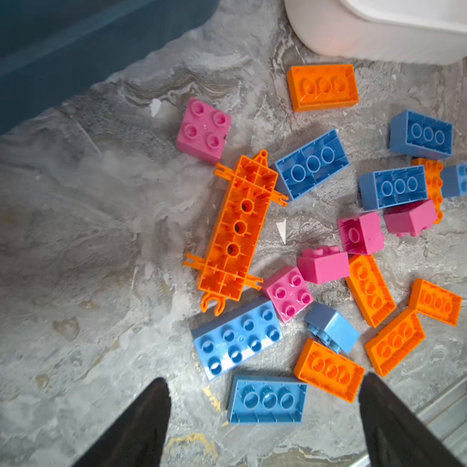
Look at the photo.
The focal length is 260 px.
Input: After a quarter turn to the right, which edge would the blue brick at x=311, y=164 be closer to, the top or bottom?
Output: Bottom
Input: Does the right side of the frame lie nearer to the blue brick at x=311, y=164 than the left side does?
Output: Yes
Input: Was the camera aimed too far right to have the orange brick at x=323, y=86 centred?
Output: No
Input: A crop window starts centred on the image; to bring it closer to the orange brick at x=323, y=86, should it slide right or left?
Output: Right
